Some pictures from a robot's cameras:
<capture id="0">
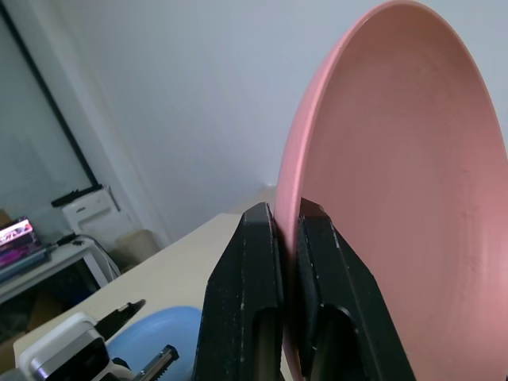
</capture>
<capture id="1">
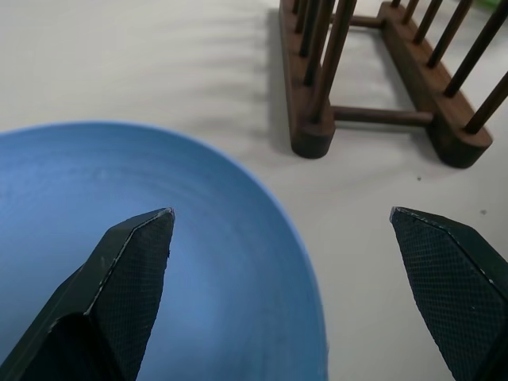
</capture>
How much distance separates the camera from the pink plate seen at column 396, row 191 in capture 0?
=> About 15.5 cm.
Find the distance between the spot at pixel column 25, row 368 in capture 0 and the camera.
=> Close to 19.7 cm.
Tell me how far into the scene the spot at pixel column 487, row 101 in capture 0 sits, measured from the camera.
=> That's 17.6 cm.
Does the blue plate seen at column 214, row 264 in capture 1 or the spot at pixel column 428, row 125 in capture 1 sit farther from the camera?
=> Probably the spot at pixel column 428, row 125 in capture 1.
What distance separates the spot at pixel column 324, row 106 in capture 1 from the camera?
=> Roughly 19.8 cm from the viewpoint.
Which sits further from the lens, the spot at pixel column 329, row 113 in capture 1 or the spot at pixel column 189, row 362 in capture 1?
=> The spot at pixel column 329, row 113 in capture 1, I'd say.
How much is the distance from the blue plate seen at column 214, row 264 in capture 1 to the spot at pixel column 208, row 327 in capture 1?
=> About 2.7 cm, straight-line.
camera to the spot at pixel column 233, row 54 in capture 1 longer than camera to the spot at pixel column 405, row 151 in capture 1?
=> yes
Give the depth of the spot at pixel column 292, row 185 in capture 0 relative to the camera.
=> Depth: 7.7 cm.
